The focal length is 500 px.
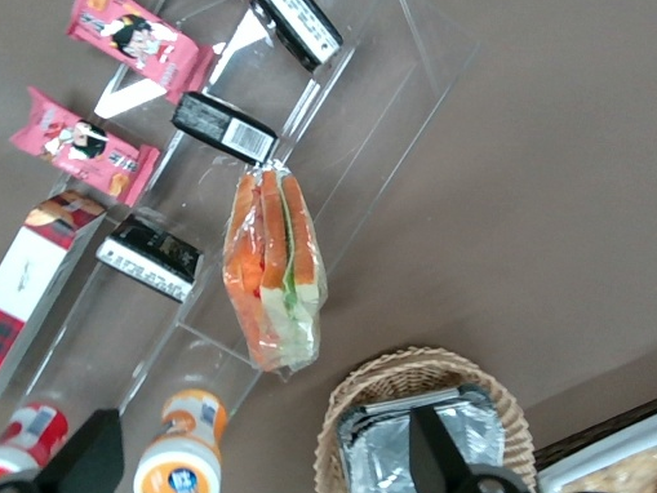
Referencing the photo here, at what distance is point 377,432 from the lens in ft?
1.650

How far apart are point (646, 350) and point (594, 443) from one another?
12.3 cm

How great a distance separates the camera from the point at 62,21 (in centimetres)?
44.8

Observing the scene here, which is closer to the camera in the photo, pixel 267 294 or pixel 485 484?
pixel 485 484

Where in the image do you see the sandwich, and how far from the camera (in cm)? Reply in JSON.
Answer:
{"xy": [274, 265], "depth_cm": 27.2}

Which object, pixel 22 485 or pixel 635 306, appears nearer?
pixel 22 485

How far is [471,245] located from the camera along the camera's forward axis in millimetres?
540

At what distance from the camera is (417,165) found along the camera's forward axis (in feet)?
1.686

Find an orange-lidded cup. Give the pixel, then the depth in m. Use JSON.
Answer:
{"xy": [181, 475], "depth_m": 0.315}

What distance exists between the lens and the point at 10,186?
0.479 m

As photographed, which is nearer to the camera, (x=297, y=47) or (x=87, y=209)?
(x=297, y=47)

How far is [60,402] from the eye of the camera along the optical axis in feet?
1.763

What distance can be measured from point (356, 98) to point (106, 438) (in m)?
0.423

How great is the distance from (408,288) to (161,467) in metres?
0.317

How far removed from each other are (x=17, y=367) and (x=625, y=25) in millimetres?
721

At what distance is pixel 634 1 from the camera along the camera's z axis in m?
0.493

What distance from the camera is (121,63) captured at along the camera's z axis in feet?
1.517

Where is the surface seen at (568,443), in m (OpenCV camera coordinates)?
(0.284, 0.234, 0.604)

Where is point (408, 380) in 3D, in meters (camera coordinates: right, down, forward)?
(0.087, 0.146, 0.549)
